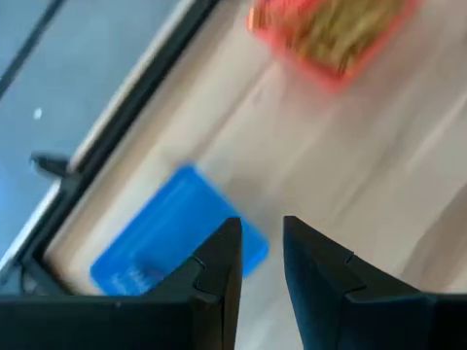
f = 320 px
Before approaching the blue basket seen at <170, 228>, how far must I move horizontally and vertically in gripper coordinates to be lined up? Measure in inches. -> left by 3.3, down by 4.6
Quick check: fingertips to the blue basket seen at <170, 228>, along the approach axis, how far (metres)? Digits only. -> 0.212
